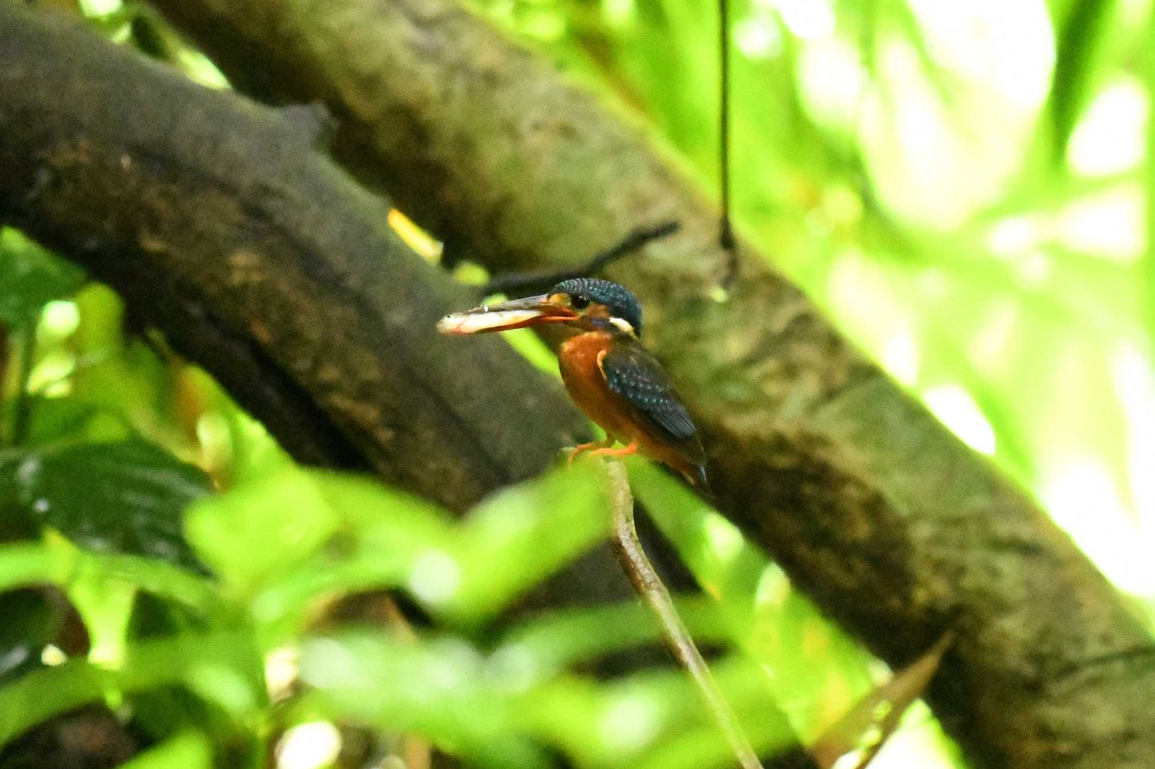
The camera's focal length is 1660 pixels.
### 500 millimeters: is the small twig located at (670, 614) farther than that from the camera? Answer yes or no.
yes

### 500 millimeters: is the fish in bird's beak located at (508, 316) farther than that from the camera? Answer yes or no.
yes

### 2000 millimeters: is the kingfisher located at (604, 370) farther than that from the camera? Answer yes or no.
no

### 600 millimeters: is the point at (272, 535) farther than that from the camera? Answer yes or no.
yes

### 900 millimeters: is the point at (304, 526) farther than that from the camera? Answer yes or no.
yes

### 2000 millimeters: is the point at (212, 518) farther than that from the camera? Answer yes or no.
no

